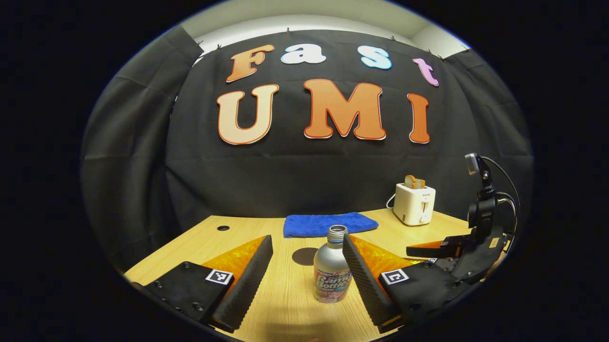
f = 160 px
Measured from the camera, the spot at x=319, y=239 is 14 in away.
The distance from the camera to the spot at x=199, y=154 is 20 in.
Measured from the camera, the spot at x=306, y=120 is 20 in away.
